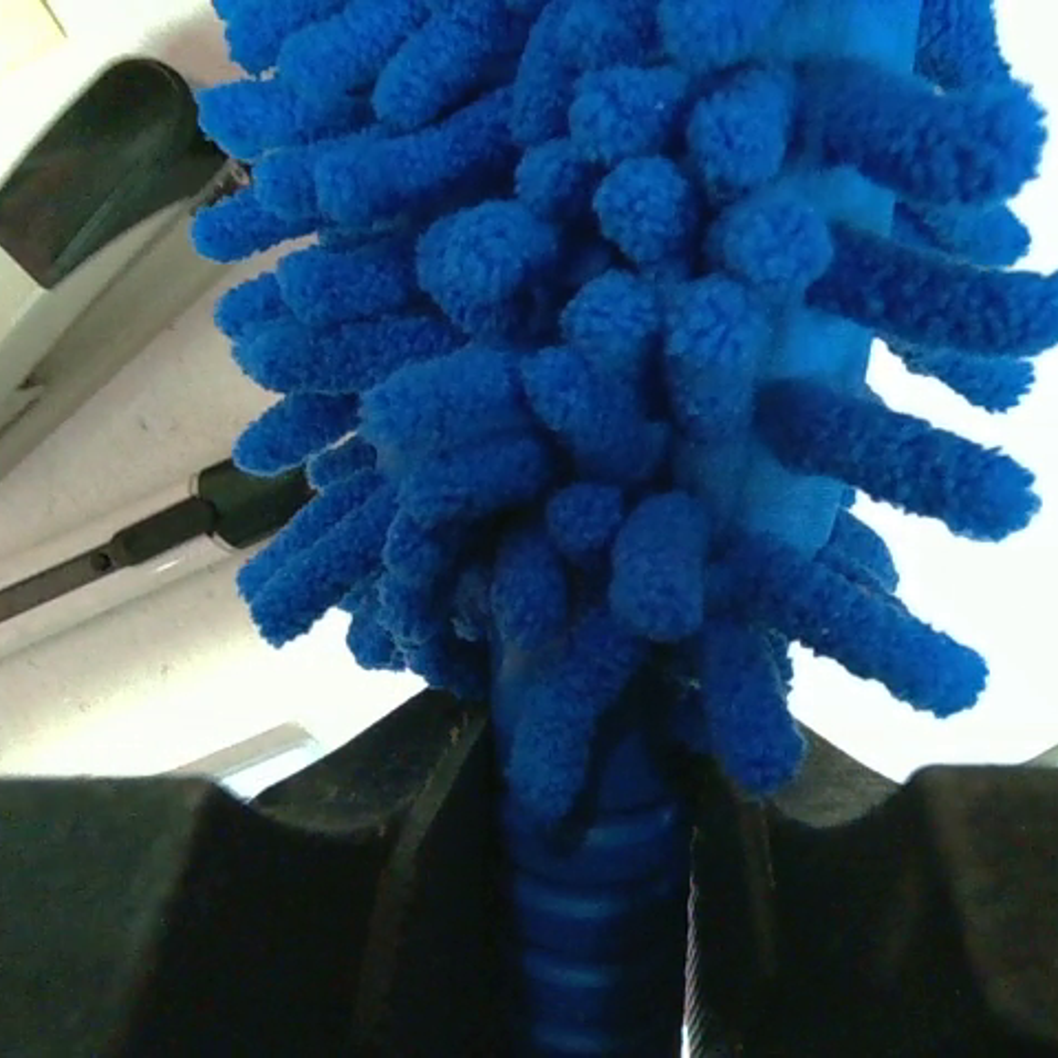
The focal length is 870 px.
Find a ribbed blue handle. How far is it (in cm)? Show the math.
Location: (598, 882)
Edge pixels: (505, 881), (688, 870)
Apparent span = sqrt((688 - 505)^2 + (881 - 870)^2) = 183 px
Real span: about 2.1 cm
Distance = focal length * real span / apparent span = 870 * 2.1 / 183 = 10.0 cm
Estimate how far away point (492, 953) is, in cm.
9.7
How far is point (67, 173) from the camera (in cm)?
21.5
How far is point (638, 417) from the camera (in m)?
0.082
